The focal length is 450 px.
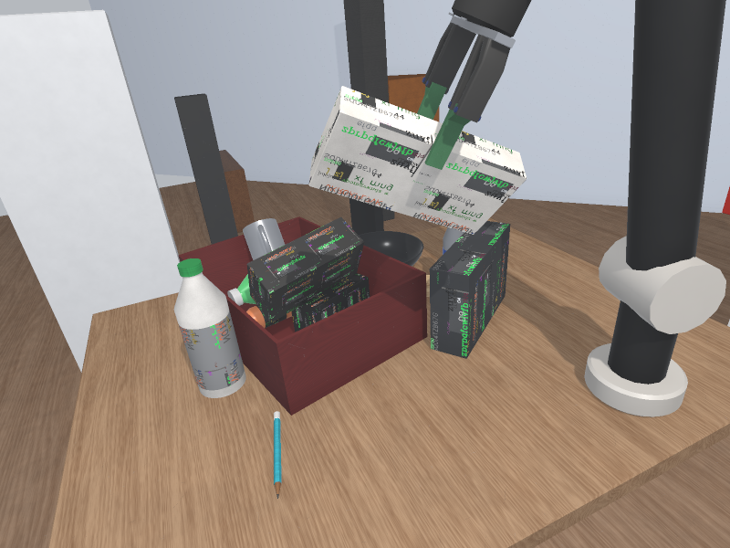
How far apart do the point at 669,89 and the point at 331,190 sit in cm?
32.2

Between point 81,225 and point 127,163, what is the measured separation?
0.912 ft

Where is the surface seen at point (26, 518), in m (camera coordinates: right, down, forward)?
(-1.028, 0.742, 1.378)

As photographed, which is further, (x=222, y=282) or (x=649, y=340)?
(x=222, y=282)

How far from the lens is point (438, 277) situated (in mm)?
654

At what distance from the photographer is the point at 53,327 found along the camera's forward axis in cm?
237.5

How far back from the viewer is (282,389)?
607mm

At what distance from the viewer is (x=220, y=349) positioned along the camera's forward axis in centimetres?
62.8

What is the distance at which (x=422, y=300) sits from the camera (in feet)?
2.339

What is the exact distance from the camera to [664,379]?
22.54 inches

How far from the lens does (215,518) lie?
0.489 m

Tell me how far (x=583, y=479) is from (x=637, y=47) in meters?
0.441

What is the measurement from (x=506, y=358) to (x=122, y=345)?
0.652 meters

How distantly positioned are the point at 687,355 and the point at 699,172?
0.339m

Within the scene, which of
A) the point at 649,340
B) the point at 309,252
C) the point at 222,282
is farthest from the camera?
the point at 222,282

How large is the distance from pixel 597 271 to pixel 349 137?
70.7 centimetres

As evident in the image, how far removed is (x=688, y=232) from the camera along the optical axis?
47.4cm

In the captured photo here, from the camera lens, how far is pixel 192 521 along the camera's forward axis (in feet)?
1.598

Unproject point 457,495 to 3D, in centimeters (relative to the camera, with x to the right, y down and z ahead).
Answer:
(10.0, 24.0, 49.1)

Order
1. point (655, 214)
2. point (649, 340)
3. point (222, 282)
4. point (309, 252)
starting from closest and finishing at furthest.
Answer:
point (655, 214), point (649, 340), point (309, 252), point (222, 282)

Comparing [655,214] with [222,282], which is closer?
[655,214]

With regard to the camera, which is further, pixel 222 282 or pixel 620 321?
pixel 222 282

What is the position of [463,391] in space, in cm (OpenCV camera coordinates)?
(13.7, 16.3, 63.1)
